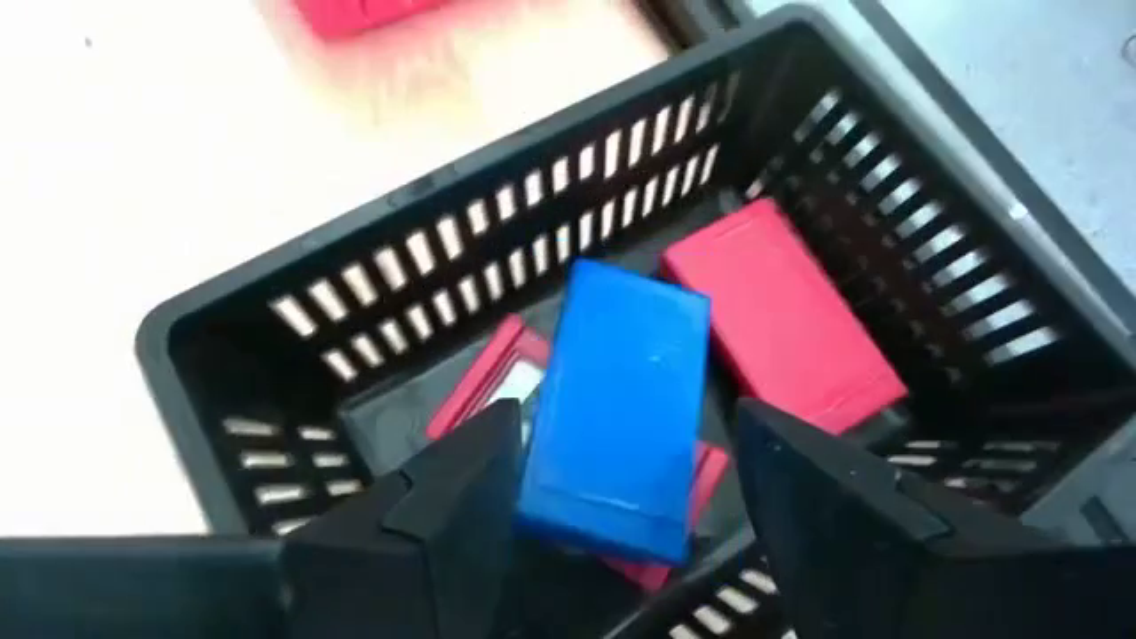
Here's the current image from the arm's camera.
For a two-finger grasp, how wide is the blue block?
About 3.1 cm across.
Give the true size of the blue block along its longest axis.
It's 5.3 cm long.
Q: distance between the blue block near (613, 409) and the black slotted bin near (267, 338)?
~6.6 cm
